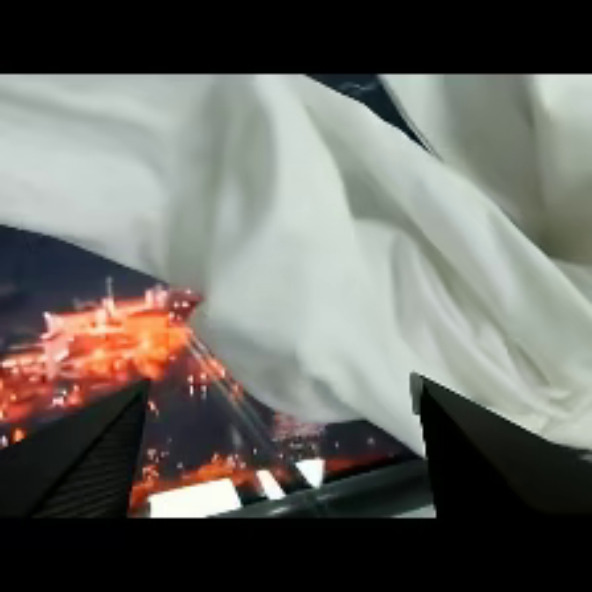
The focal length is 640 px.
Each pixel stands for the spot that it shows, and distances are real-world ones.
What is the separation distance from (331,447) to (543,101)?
0.688 feet

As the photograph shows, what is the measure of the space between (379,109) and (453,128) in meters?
0.045

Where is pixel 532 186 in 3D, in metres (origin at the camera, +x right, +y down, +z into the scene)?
(0.138, -0.065, 0.341)

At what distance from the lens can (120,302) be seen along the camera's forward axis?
10.63 inches

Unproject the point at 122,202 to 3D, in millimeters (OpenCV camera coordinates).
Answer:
(-61, -42, 254)

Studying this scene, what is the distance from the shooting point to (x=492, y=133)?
0.318 meters

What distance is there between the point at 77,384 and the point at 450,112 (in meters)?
0.214

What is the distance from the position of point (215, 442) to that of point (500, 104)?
0.219m

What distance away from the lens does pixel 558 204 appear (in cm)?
34.8

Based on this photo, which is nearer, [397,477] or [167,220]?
[167,220]

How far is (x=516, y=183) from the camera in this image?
1.107 feet

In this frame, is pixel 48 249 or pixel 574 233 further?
pixel 574 233

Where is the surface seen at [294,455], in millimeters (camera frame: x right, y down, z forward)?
(10, 80, 339)

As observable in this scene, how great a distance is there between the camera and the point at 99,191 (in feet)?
0.816

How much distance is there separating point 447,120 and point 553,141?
63 millimetres

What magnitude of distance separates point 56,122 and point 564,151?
0.249 metres

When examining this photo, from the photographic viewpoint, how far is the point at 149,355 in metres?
0.284

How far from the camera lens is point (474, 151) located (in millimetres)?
319

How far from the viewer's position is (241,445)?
322mm

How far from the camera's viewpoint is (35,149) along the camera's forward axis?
0.235 meters
